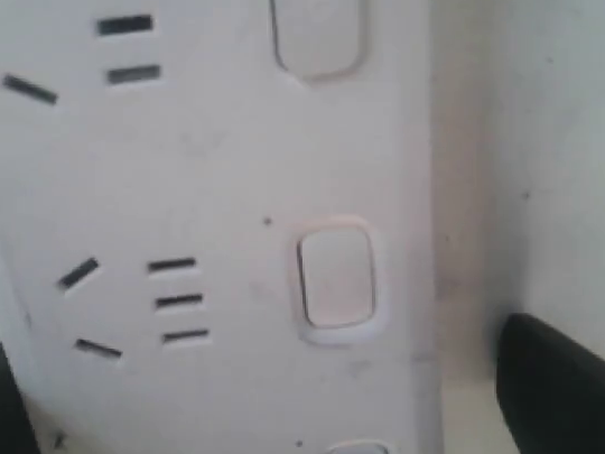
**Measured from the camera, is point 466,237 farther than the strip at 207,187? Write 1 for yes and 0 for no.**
1

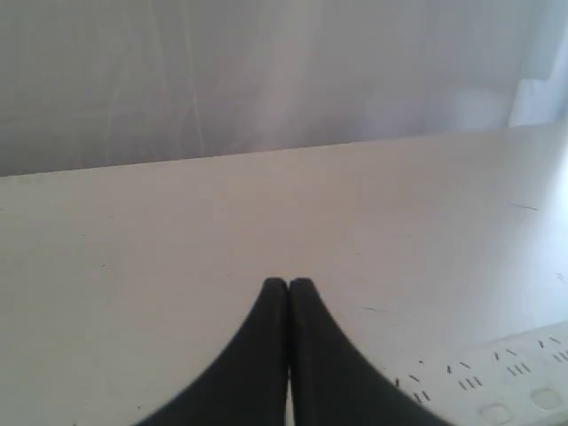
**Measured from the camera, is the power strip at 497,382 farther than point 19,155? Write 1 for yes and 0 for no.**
0

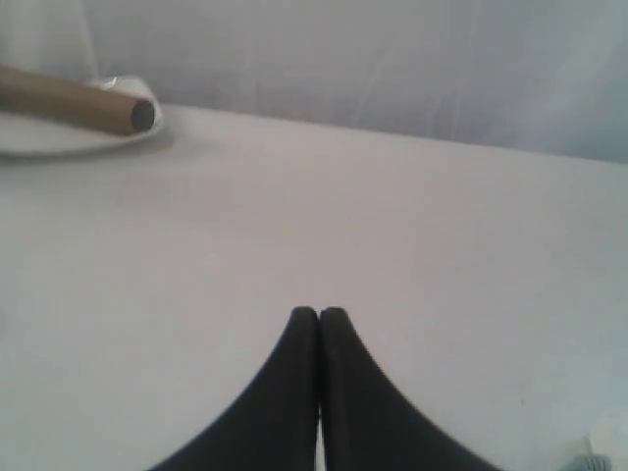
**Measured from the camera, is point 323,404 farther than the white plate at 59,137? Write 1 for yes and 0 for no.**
0

